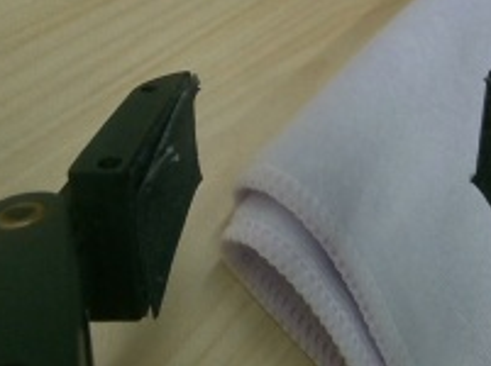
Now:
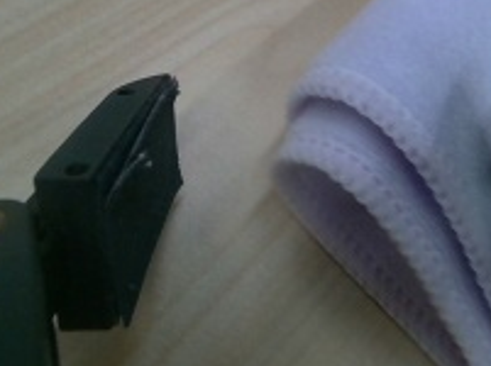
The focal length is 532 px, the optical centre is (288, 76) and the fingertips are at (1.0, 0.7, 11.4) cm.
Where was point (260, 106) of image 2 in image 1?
[213, 191]
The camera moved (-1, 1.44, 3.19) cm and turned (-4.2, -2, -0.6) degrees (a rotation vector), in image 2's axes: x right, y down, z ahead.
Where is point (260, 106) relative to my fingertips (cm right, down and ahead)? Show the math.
Same point in image 1: (213, 191)
Lens distortion: small
Corrected for the turn = (213, 191) rotated by (4.2, 2, 0.6) degrees = (232, 150)
Disparity in y = 150 - 106 = 44 px
Pixels from centre = 150 - 76 = 74 px
Depth = (focal length * move down - pixels from centre * move ahead) / disparity = (532 * 1.44 - 74 * 3.19) / 44 = (766.08 - 236.06) / 44 = 530.02 / 44 = 12.0 cm
Right of the camera = (x - centre x) * depth / focal length = (260 - 288) * 12.0 / 532 = -0.6 cm
Down from the camera = (y - centre y) * depth / focal length = (106 - 76) * 12.0 / 532 = 0.7 cm
Offset = (right, down, depth) - fingertips = (-0.6, 0.7, 12.0) - (1.0, 0.7, 11.4) = (-1.6, 0.0, 0.6) cm
Between the fingers? maybe
